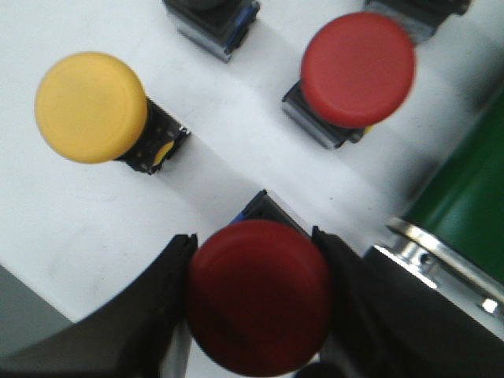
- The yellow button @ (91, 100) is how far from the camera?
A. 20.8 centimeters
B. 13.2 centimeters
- B
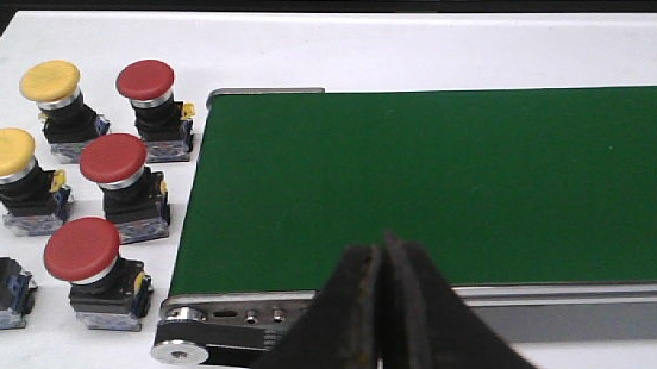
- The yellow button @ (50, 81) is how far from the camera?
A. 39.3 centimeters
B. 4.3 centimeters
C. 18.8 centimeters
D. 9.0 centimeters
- A
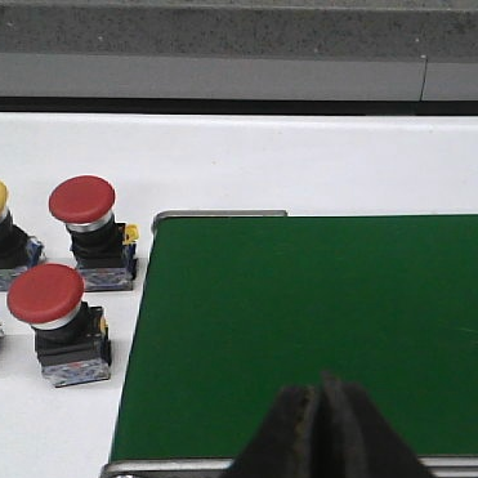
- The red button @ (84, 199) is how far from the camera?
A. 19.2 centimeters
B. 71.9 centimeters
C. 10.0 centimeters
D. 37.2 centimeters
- D
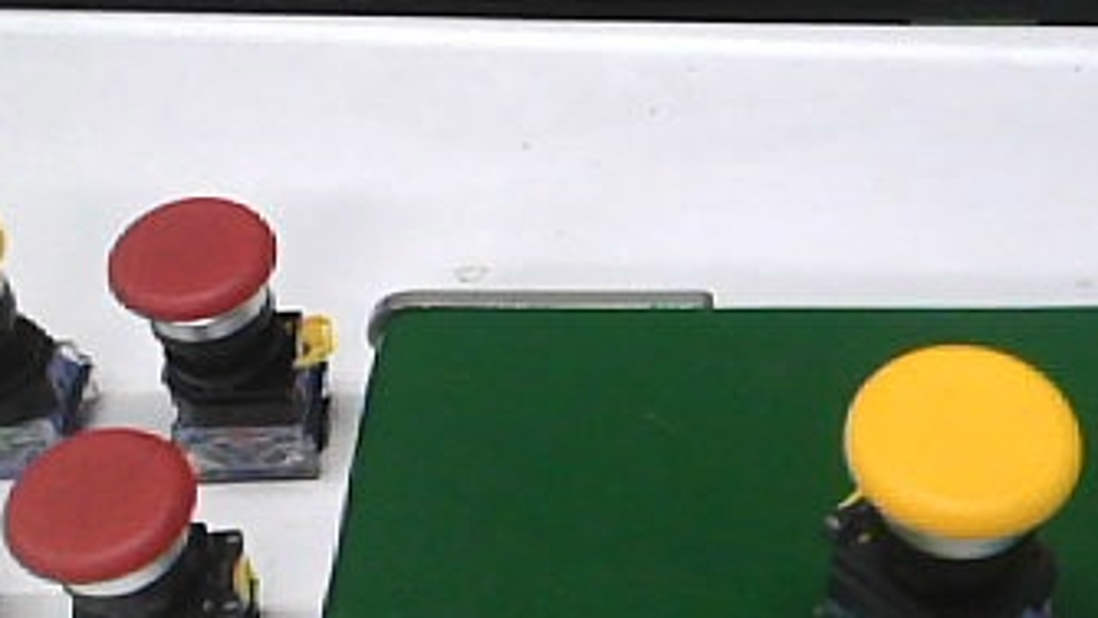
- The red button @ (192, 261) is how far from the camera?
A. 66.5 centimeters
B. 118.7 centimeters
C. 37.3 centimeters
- C
